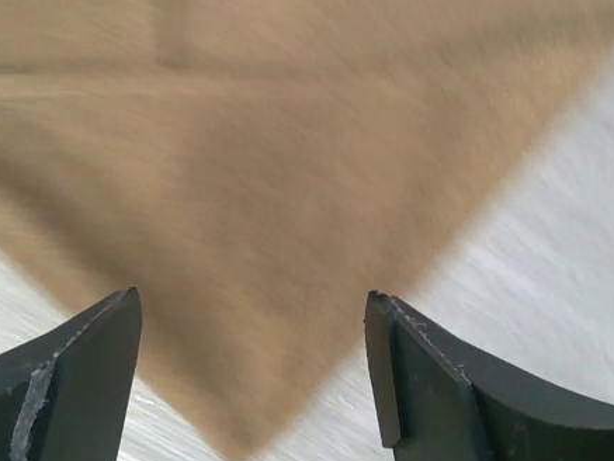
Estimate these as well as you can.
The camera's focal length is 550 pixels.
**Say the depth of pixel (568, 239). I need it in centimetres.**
26.8 cm.

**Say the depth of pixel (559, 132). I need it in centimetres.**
26.6 cm.

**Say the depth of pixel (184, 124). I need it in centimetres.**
24.8 cm.

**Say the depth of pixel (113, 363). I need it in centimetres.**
12.1 cm.

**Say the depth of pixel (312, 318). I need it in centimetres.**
25.6 cm.

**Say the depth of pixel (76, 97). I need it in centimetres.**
24.2 cm.

